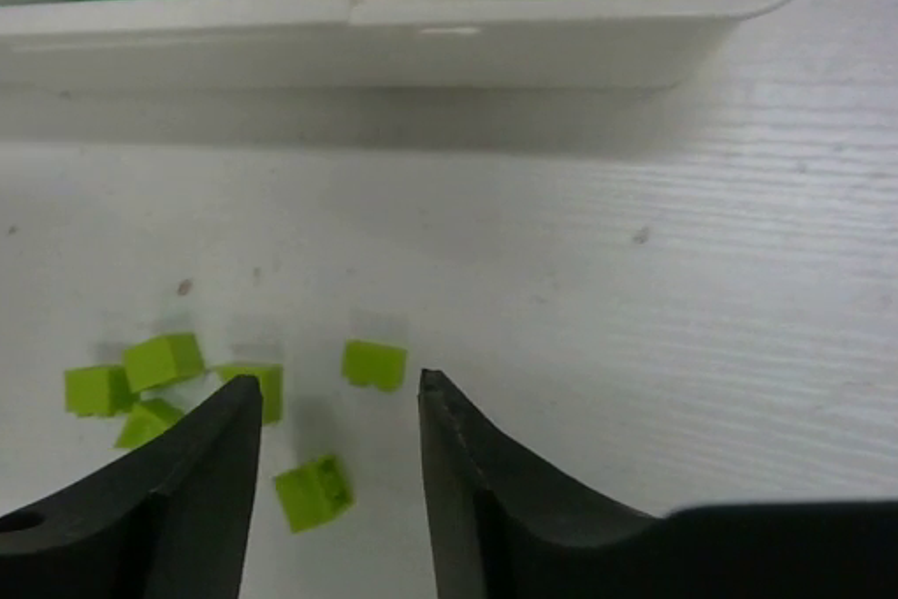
Input: Without touching the camera, which way should the short green brick seen at (x=152, y=417) be moved sideways so that it's centred horizontally in the frame?
Output: right
Input: Is the bright green brick seen at (x=97, y=390) wider than 0.008 m in width? Reply YES or NO.
Output: YES
Input: To be horizontally centred in the wrist-camera photo, does the bright green brick seen at (x=97, y=390) need to move right or left?
Output: right
